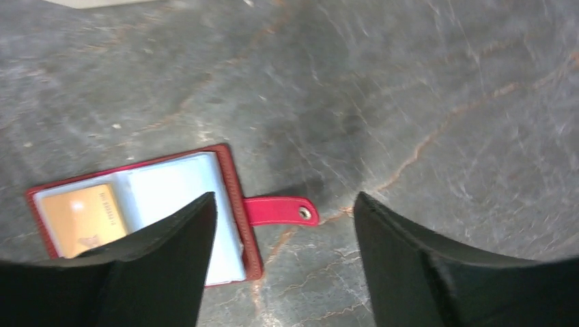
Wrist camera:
If this image were split down the middle into two tiles, which tile would lack the wallet at (95, 207), right or left?
1: right 2: left
1
Coming at the wallet at (95, 207) from the side nearest the gripper: is that from the right or left in the image?
1: right 2: left
1
